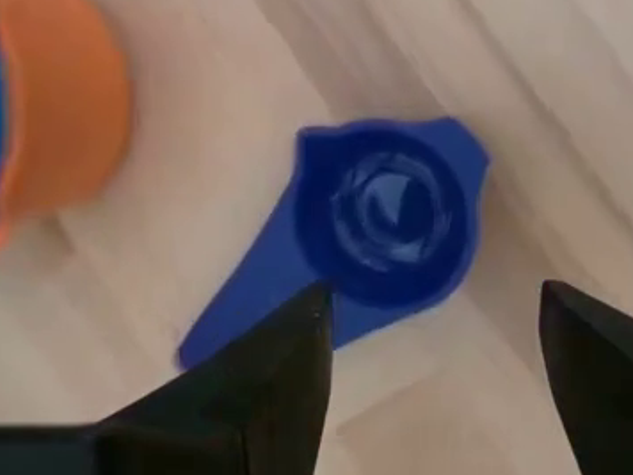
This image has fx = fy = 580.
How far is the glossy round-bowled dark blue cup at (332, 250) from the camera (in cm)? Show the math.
True span ≈ 6.4 cm
Opposite edges: (316, 129), (345, 342)
Apparent span = √((345 − 316)² + (342 − 129)²) = 215 px
Distance from the camera = focal length × true span ÷ apparent span = 580 × 6.4 ÷ 215 = 17.3 cm
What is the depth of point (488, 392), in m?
0.181
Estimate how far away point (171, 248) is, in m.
0.203
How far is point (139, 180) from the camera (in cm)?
20.2
